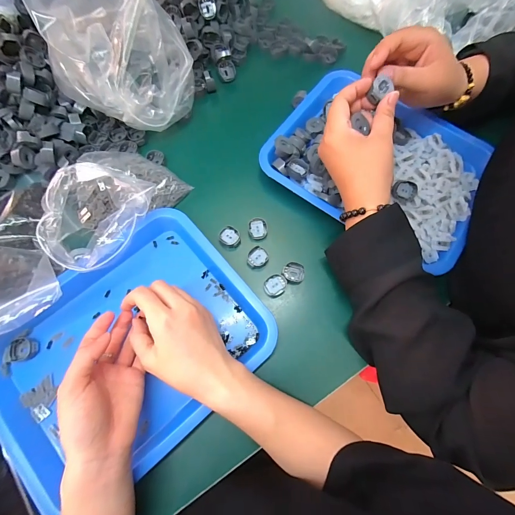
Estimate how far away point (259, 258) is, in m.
0.369
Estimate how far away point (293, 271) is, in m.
0.364
